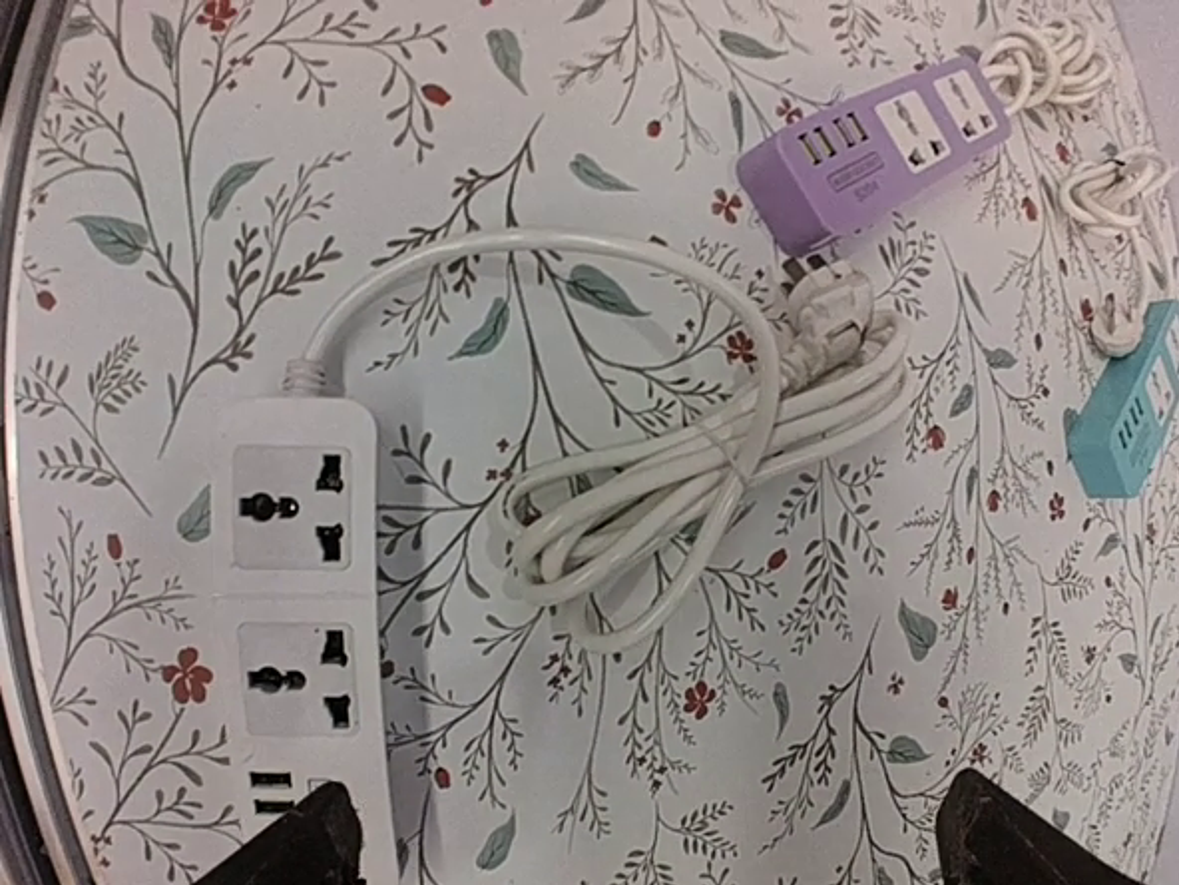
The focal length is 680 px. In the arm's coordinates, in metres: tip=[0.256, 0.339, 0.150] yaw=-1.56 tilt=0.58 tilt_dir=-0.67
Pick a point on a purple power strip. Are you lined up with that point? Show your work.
Purple power strip: pixel (843, 168)
Going straight down, the gripper lands at: (490, 637)
Error right in the picture ≈ 0.130 m
Error up in the picture ≈ 0.170 m
Picture right, in the arm's axes = (cos(yaw), sin(yaw)) = (cos(-1.56), sin(-1.56)) = (0.011, -1.000)
Picture up, in the arm's axes = (-sin(yaw), cos(yaw)) = (1.000, 0.011)
Move = error right * picture right + error up * picture up = 0.130 * (0.011, -1.000) + 0.170 * (1.000, 0.011) = (0.171, -0.128) m
Goal = tip + move = (0.256, 0.339) + (0.171, -0.128) = (0.427, 0.211) m
Distance to move = sqrt(0.171^2 + (-0.128)^2) = 0.214 m
Lined up (within 0.02 m)? 0.214 >= 0.02, so no
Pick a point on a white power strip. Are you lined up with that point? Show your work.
White power strip: pixel (293, 489)
Going straight down, the gripper lands at: (490, 637)
Error right in the picture ≈ -0.059 m
Error up in the picture ≈ 0.051 m
Picture right, in the arm's axes = (cos(yaw), sin(yaw)) = (cos(-1.56), sin(-1.56)) = (0.011, -1.000)
Picture up, in the arm's axes = (-sin(yaw), cos(yaw)) = (1.000, 0.011)
Move = error right * picture right + error up * picture up = -0.059 * (0.011, -1.000) + 0.051 * (1.000, 0.011) = (0.050, 0.060) m
Goal = tip + move = (0.256, 0.339) + (0.050, 0.060) = (0.306, 0.399) m
Distance to move = sqrt(0.050^2 + 0.060^2) = 0.078 m
Lined up (within 0.02 m)? 0.078 >= 0.02, so no
